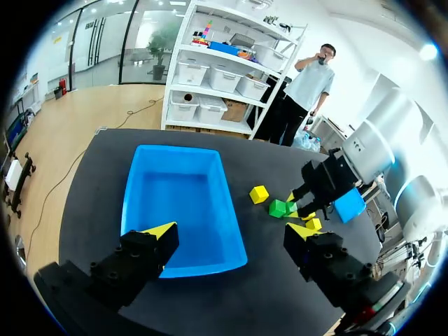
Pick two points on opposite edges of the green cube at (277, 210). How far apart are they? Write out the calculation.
Real span ~ 4.2 cm
Edges: (277, 199), (277, 217)
Span in the image = 217 - 199 = 18 px
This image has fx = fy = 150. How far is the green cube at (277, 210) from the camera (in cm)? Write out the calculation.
Distance = focal length * real span / span in the image = 150 * 4.2 / 18 = 35.0 cm
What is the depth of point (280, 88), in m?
1.583
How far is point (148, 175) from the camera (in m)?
0.284
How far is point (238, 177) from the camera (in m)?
0.380
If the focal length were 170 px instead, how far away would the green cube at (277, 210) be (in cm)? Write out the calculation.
Distance = focal length * real span / span in the image = 170 * 4.2 / 18 = 39.7 cm
